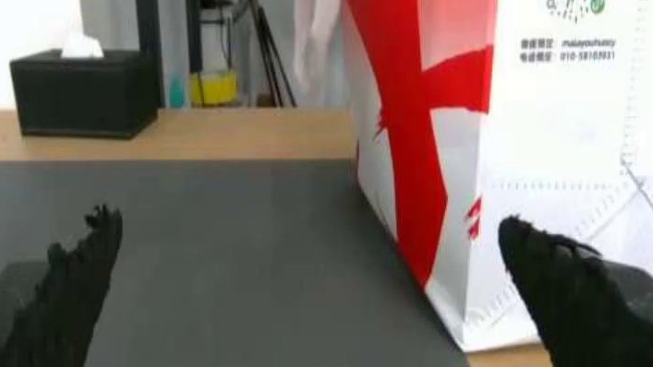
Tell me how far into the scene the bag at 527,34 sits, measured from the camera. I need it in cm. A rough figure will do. 27
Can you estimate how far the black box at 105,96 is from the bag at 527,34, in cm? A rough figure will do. 62
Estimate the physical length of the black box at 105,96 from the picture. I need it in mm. 233
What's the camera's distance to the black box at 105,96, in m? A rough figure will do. 0.72
